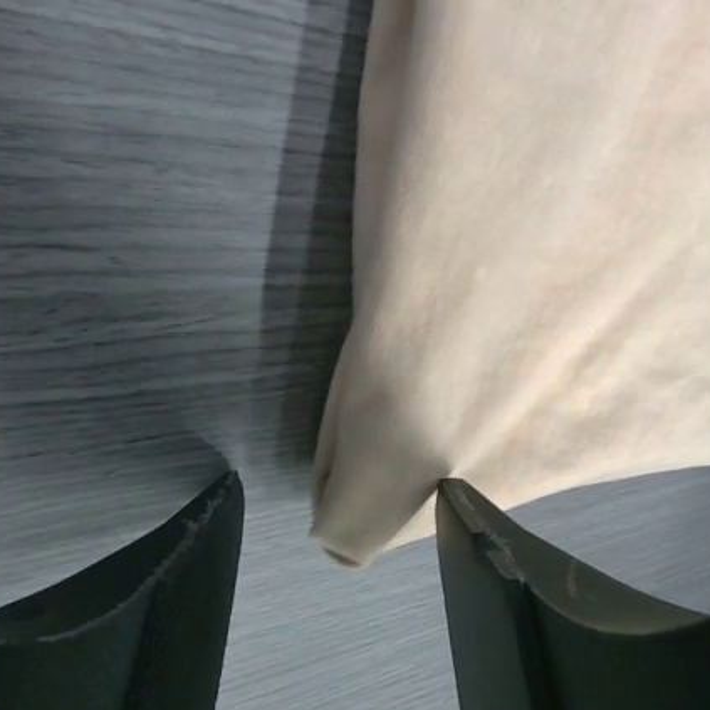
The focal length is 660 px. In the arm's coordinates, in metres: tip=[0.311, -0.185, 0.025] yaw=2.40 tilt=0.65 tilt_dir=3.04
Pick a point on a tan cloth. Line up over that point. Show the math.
Tan cloth: pixel (626, 200)
Spot straight below the gripper: (342, 487)
Error right in the image ≈ 0.075 m
Error up in the image ≈ 0.057 m
Image right, in the arm's axes = (cos(yaw), sin(yaw)) = (cos(2.40), sin(2.40)) = (-0.737, 0.675)
Image up, in the arm's axes = (-sin(yaw), cos(yaw)) = (-0.675, -0.737)
Move = error right × image right + error up × image up = 0.075 × (-0.737, 0.675) + 0.057 × (-0.675, -0.737) = (-0.094, 0.009) m
Goal = tip + move = (0.311, -0.185) + (-0.094, 0.009) = (0.217, -0.176) m
Distance to move = √((-0.094)² + 0.009²) = 0.094 m
Lined up before moving (within 0.02 m)? 0.094 ≥ 0.02, so no
